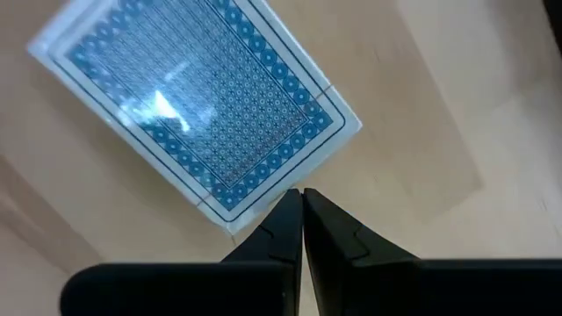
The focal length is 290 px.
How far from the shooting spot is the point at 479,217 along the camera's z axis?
0.153 meters

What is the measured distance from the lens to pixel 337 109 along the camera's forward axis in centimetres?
10.9

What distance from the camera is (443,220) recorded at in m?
0.152

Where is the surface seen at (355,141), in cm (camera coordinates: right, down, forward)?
(3.6, -0.7, 13.5)

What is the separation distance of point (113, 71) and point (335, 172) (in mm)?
100

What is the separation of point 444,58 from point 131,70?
130 millimetres

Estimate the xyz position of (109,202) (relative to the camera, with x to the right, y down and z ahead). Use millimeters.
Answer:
(-78, 21, 130)

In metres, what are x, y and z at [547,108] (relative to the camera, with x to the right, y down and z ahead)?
(0.132, -0.023, 0.139)

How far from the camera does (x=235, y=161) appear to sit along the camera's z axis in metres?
0.110

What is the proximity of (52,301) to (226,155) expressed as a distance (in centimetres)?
12.2

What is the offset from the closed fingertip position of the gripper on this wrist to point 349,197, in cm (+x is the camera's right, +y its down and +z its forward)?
(2.5, 0.2, 3.3)

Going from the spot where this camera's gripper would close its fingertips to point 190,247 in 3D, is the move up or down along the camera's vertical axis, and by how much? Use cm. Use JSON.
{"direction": "down", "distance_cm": 2.6}

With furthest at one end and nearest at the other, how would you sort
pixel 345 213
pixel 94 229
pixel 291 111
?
pixel 94 229 > pixel 291 111 > pixel 345 213

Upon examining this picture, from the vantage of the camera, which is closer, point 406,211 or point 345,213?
point 345,213

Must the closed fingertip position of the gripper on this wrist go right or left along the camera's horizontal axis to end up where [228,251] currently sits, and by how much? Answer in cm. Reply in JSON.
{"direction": "left", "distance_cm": 3.6}

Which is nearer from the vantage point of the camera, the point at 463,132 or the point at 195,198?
the point at 195,198

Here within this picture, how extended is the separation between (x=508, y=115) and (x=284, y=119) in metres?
0.115

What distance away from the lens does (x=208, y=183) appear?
0.111 metres

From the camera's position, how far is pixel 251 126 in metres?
0.107

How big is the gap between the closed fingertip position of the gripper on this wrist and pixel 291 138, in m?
0.026

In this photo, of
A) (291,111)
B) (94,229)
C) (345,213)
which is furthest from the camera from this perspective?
(94,229)

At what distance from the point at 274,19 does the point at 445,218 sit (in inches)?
5.19

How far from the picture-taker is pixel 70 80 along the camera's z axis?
0.314ft

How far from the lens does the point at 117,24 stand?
93 mm

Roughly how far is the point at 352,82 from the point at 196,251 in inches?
4.32

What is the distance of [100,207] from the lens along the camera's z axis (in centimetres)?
13.1

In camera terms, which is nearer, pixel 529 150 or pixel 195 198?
pixel 195 198
